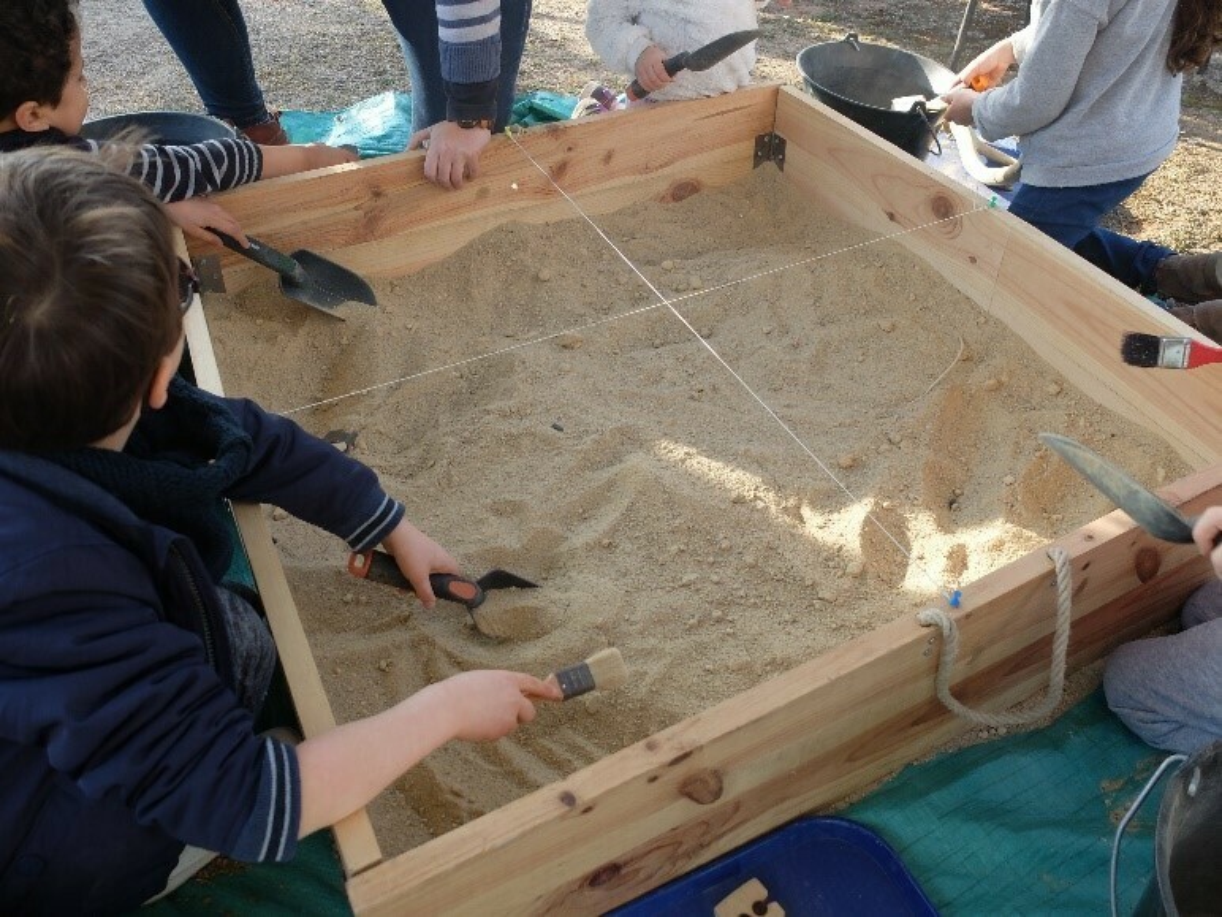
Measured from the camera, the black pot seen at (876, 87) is 12.4 ft away.
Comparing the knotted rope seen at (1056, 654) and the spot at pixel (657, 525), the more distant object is the spot at pixel (657, 525).
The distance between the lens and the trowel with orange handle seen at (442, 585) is 7.0 ft.
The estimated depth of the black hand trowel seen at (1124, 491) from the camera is 6.3 ft.
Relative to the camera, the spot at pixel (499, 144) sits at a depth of 9.8 ft.
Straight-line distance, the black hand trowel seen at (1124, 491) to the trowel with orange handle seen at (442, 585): 3.0 ft.
